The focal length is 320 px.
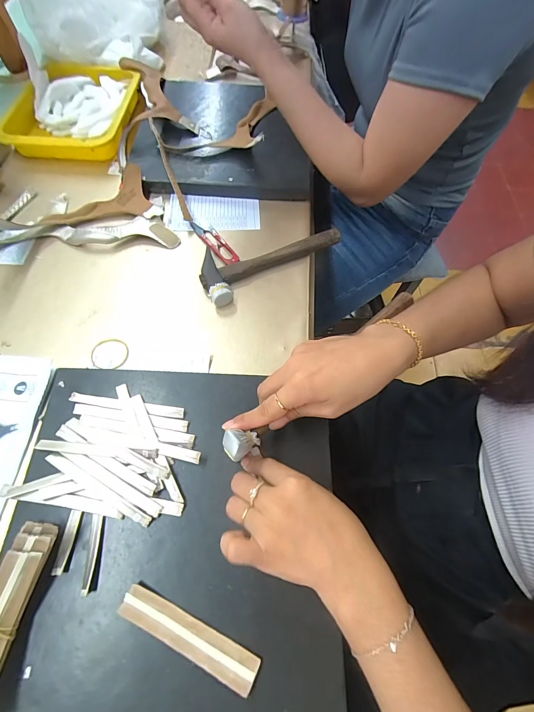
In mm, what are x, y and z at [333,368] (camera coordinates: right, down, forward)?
(55, 11, 268)

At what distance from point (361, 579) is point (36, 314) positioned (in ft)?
1.543

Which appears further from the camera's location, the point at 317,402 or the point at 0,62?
the point at 0,62

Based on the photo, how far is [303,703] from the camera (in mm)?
247

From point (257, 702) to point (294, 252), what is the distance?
467mm

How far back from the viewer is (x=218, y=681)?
25.3cm

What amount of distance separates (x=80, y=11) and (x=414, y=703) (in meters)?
1.017

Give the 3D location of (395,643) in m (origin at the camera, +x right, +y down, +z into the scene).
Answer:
(0.084, 0.190, 0.212)

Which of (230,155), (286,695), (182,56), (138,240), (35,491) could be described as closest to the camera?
(286,695)

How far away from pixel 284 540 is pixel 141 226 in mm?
453

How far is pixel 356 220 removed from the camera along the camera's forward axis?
634mm

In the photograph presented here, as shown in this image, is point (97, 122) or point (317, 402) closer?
point (317, 402)

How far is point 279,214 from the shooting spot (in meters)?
0.521

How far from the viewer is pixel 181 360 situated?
1.305ft

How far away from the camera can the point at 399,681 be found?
8.14 inches

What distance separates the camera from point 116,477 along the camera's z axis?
1.023 feet

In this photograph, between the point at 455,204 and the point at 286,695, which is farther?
the point at 455,204

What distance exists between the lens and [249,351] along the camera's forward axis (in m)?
0.411

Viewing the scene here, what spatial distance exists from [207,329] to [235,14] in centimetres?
36.4

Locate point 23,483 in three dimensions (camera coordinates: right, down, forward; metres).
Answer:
(-0.232, 0.122, 0.307)

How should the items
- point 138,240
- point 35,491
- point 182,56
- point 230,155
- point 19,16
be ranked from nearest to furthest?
point 35,491
point 138,240
point 230,155
point 19,16
point 182,56

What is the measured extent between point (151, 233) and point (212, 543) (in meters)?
0.412

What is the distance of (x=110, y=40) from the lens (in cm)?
62.2
